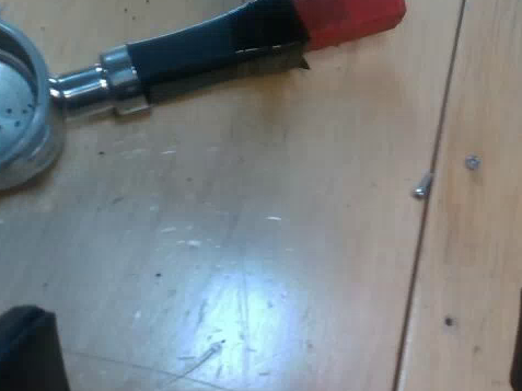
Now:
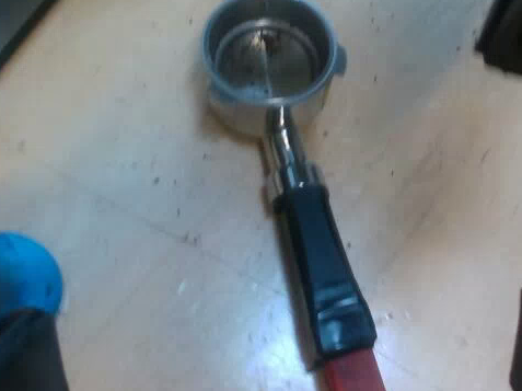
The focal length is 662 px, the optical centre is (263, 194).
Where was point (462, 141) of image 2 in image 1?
[258, 123]
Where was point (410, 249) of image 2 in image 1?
[229, 258]
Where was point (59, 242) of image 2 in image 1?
out of view
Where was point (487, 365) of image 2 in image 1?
[339, 361]
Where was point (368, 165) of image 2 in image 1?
[160, 177]
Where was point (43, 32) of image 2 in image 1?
out of view
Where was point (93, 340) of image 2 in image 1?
out of view
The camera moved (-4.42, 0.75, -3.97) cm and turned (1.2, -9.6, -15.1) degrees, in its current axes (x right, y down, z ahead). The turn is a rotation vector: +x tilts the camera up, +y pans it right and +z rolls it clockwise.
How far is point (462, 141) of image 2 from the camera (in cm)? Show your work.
Same point in image 1: (258, 123)
Lens distortion: small
With the camera's turn undone = (258, 123) rotated by (-1.2, 9.6, 15.1) degrees = (386, 152)
Parallax in x = 386 - 462 = -76 px
Pixels from centre = 386 - 263 = 123 px
Depth = (focal length * move right - pixels from centre * move ahead) / parallax = (662 * (-4.42) - 123 * (-3.97)) / (-76) = (-2926.04 - (-488.31)) / (-76) = -2437.73 / (-76) = 32.1 cm
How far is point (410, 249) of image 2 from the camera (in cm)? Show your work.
Same point in image 1: (229, 258)
Lens distortion: small
With the camera's turn undone = (229, 258) rotated by (-1.2, 9.6, 15.1) degrees = (322, 276)
Parallax in x = 322 - 410 = -88 px
Pixels from centre = 322 - 263 = 59 px
Depth = (focal length * move right - pixels from centre * move ahead) / parallax = (662 * (-4.42) - 59 * (-3.97)) / (-88) = (-2926.04 - (-234.23)) / (-88) = -2691.81 / (-88) = 30.6 cm
